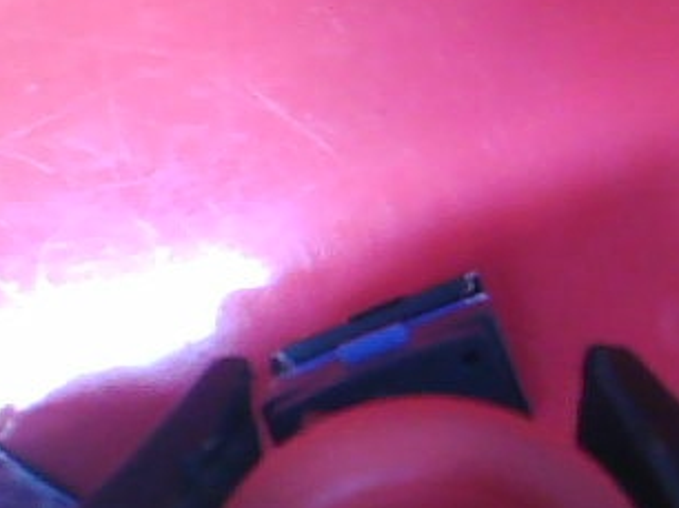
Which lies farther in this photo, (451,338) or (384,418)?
(451,338)

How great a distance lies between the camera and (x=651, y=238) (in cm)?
16.7

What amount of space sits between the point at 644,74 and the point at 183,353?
0.08 metres

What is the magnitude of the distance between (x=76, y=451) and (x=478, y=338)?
0.207ft

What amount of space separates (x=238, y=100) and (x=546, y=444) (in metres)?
0.09

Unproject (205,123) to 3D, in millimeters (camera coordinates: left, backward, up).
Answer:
(20, -167, 20)

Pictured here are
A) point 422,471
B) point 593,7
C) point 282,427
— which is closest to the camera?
point 422,471

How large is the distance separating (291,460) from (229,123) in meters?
0.08

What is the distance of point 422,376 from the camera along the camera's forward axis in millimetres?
146

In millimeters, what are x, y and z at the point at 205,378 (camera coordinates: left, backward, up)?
(13, -111, -12)

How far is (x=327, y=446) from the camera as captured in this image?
0.09 metres

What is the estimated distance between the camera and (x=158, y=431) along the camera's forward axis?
0.324ft

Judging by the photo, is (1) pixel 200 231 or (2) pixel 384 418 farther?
(1) pixel 200 231

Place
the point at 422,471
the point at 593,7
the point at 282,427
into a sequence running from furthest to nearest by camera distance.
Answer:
1. the point at 593,7
2. the point at 282,427
3. the point at 422,471

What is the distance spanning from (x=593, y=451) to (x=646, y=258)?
7.0 cm

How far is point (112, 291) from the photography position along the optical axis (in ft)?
0.55

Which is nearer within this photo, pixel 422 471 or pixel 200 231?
pixel 422 471

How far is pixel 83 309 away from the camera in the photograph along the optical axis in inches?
6.61

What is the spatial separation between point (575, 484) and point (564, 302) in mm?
79

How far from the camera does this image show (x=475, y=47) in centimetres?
16.6

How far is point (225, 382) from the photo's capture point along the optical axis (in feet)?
0.35

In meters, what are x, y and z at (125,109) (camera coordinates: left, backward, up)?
(0.032, -0.167, 0.022)

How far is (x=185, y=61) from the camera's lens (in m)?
0.17
